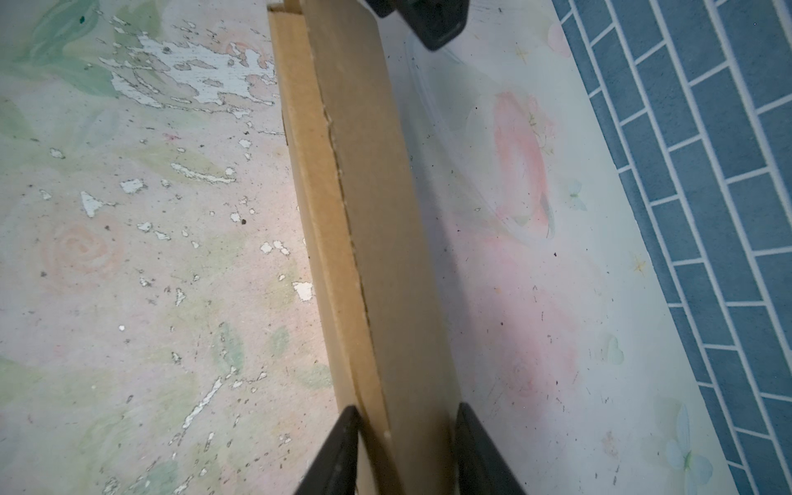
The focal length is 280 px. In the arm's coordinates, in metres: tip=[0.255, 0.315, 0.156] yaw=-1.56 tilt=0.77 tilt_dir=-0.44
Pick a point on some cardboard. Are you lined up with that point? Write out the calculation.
Cardboard: pixel (386, 339)
Going straight down, the gripper lands at: (399, 418)
Error right in the image ≈ -0.012 m
Error up in the image ≈ 0.025 m
Image right, in the arm's axes = (cos(yaw), sin(yaw)) = (cos(-1.56), sin(-1.56)) = (0.011, -1.000)
Image up, in the arm's axes = (-sin(yaw), cos(yaw)) = (1.000, 0.011)
Move = error right * image right + error up * image up = -0.012 * (0.011, -1.000) + 0.025 * (1.000, 0.011) = (0.025, 0.012) m
Target = tip + move = (0.255, 0.315) + (0.025, 0.012) = (0.280, 0.327) m
Distance to move = sqrt(0.025^2 + 0.012^2) = 0.028 m
Lined up (within 0.02 m)? 0.028 >= 0.02, so no
